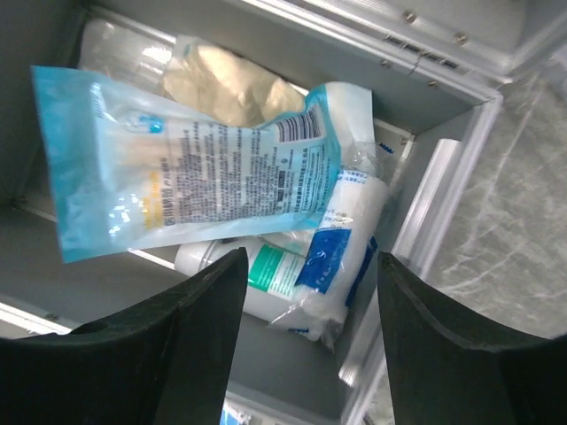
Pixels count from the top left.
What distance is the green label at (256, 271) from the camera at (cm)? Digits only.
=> 22.9
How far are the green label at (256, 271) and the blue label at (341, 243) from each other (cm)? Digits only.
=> 5.6
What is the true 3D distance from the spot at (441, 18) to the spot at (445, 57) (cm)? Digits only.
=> 1.4
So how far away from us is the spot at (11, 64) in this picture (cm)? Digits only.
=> 23.9
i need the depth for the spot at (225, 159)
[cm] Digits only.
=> 21.2
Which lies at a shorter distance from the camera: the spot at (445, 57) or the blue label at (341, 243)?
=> spot at (445, 57)
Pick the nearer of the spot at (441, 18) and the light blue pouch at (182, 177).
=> spot at (441, 18)
